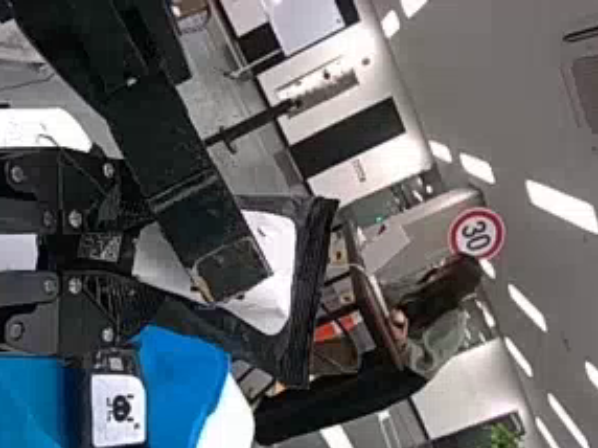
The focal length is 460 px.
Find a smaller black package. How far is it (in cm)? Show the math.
Location: (109, 400)
Opposite edges: (74, 411), (145, 408)
Apparent span = √((145 − 74)² + (411 − 408)²) = 71 px
Actual span ≈ 6.7 cm
Distance = focal length × actual span ÷ apparent span = 460 × 6.7 ÷ 71 = 43.4 cm
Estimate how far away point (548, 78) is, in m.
3.405
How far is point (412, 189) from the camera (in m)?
7.073
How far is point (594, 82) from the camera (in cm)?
286.1
